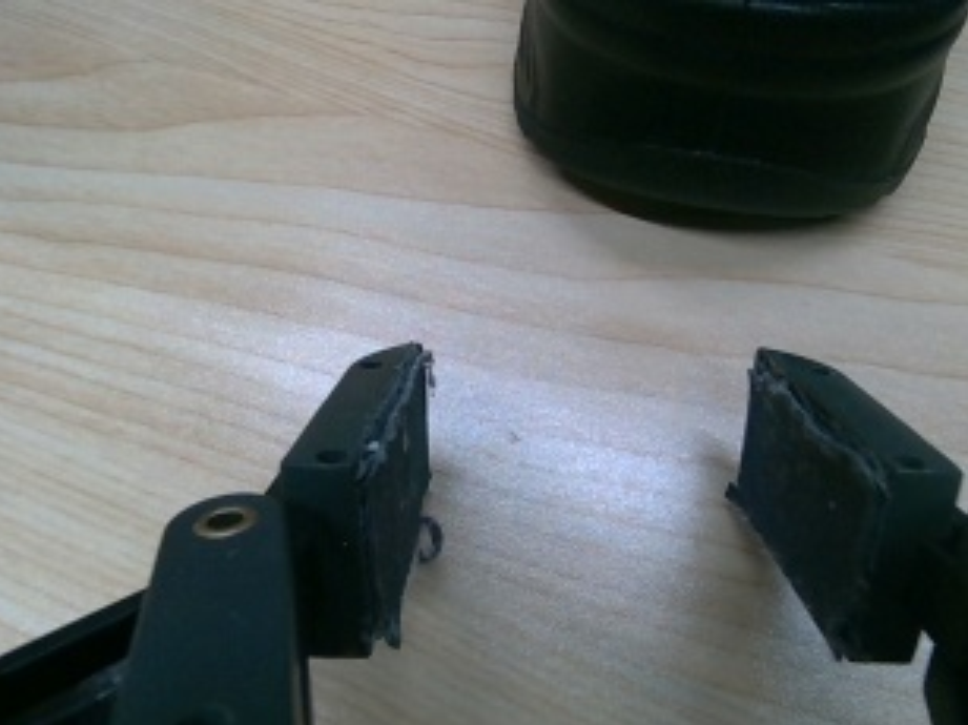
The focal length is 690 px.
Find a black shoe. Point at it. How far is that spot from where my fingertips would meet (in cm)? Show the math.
Where the fingertips would meet: pixel (585, 430), depth ≈ 11.2 cm
Black shoe: pixel (729, 105), depth ≈ 11.5 cm
Forward = object depth − fingertip depth = 11.5 − 11.2 = 0.3 cm
Right of the fingertips ≈ 2.5 cm
Down from the fingertips ≈ -5.5 cm
Total distance = √(forward² + right² + down²) = √(0.3² + 2.5² + (-5.5)²) = 6.0 cm
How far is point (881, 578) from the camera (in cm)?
7.0
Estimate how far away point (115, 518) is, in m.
0.106
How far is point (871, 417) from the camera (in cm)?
7.6
